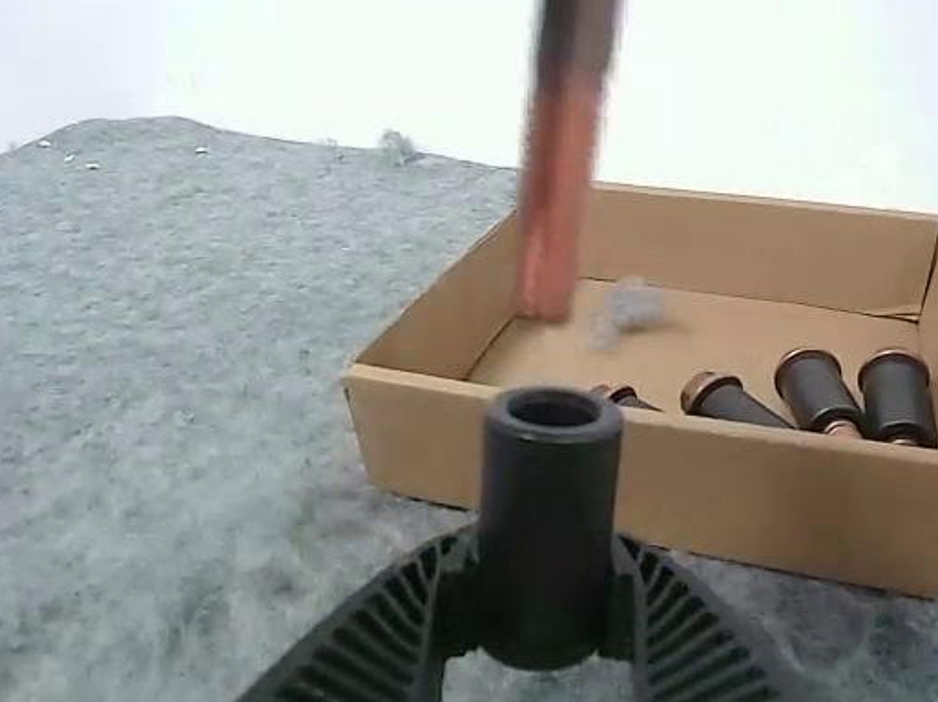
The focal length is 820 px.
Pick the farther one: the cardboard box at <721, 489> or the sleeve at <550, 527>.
the cardboard box
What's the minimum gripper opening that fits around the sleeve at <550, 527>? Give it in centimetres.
The sleeve at <550, 527>: about 1.8 cm.
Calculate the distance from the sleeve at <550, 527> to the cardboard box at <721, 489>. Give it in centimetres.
It's about 9.9 cm.
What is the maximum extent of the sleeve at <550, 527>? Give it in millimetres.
Roughly 39 mm at its longest.
